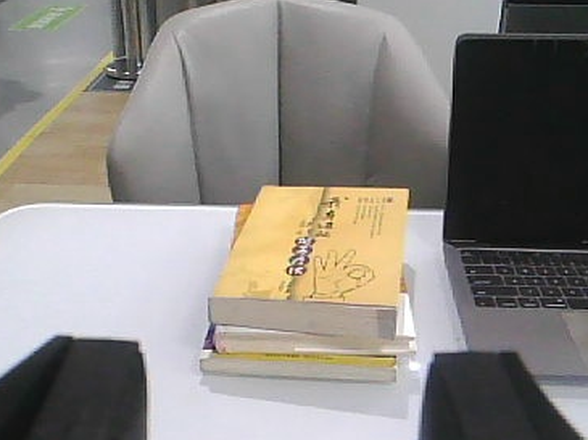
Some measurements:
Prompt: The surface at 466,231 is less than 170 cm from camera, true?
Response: Yes

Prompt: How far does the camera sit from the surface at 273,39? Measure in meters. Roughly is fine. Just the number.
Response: 1.13

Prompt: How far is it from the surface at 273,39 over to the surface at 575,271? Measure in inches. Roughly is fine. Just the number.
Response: 22

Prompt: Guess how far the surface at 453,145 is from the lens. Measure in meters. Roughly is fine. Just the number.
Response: 0.77

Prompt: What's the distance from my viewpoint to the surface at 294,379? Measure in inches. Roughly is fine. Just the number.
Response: 24

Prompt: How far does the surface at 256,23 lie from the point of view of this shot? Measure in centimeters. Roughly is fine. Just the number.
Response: 112

